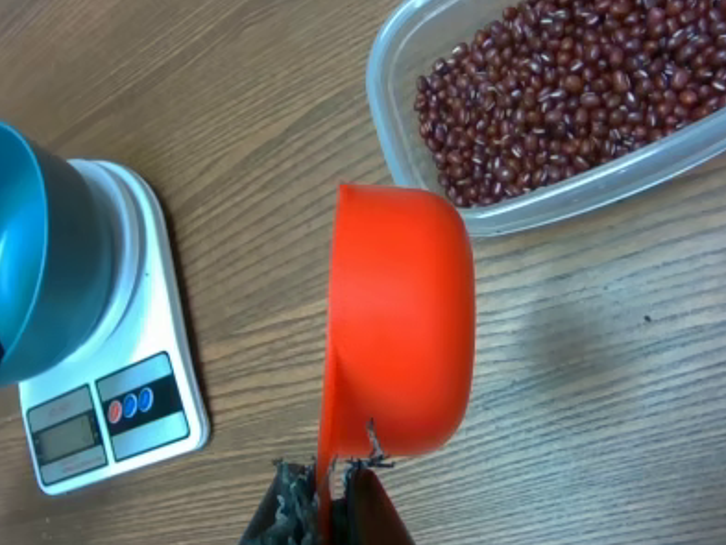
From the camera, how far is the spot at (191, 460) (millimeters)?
373 mm
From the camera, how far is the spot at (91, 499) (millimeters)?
406 mm
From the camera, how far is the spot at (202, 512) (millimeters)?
363 mm
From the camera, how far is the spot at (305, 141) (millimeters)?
372 mm
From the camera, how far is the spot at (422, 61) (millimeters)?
285 mm
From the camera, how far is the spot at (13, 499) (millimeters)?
443 mm
